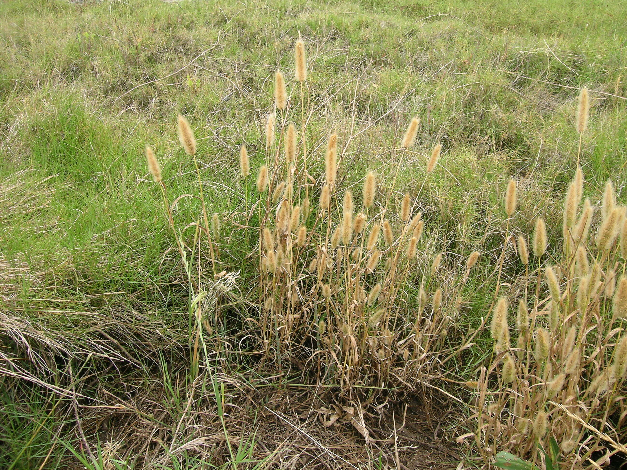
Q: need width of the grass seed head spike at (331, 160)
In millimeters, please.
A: 19 mm
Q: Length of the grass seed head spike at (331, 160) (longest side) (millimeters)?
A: 78 mm
